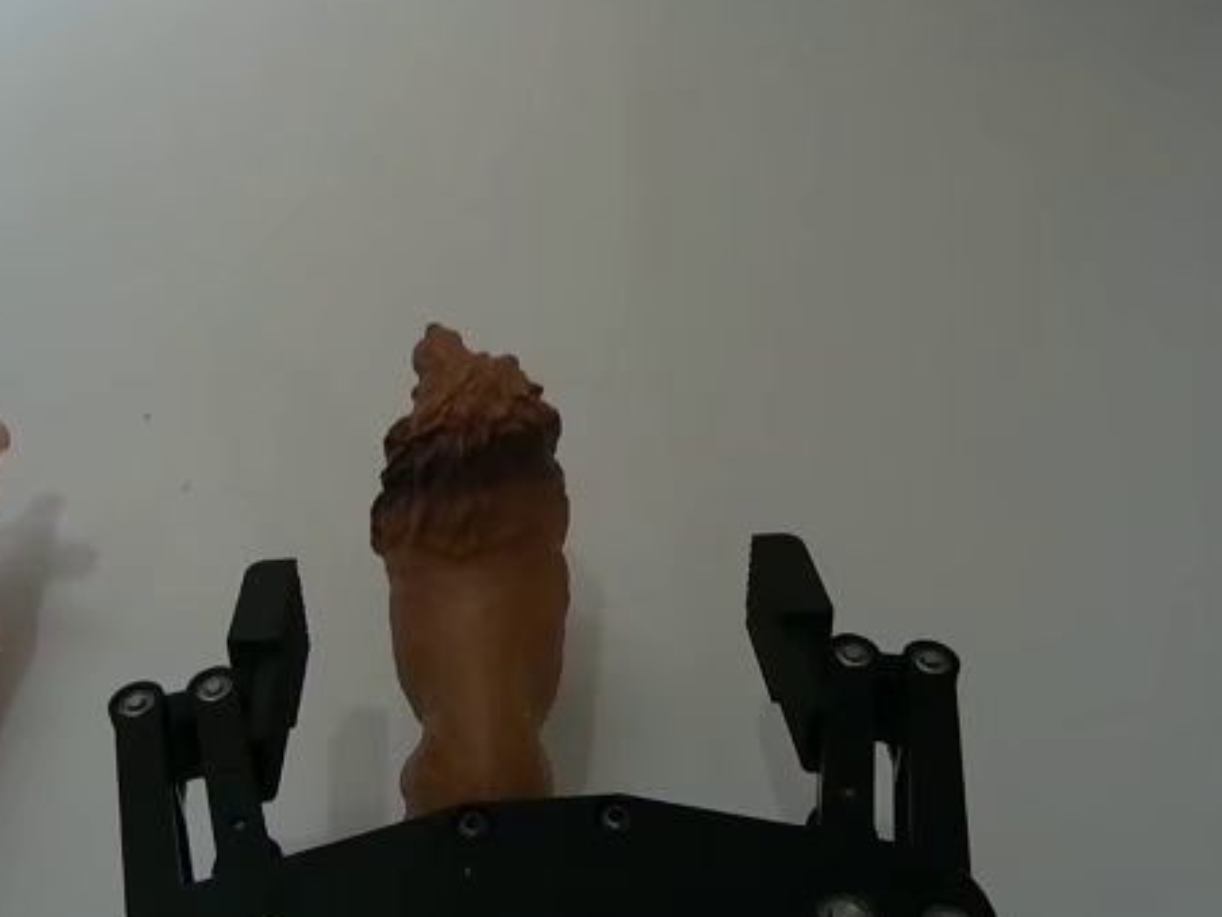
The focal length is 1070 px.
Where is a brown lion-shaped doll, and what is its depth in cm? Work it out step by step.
Pixel: (474, 550)
Endpoints: (385, 570), (569, 570)
Size in the image = 569 - 385 = 184 px
Actual size: about 2.9 cm
Distance = focal length * actual size / size in the image = 1070 * 2.9 / 184 = 16.9 cm
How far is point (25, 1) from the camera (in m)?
0.396
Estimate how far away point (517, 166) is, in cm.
32.6
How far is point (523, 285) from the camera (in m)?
0.288
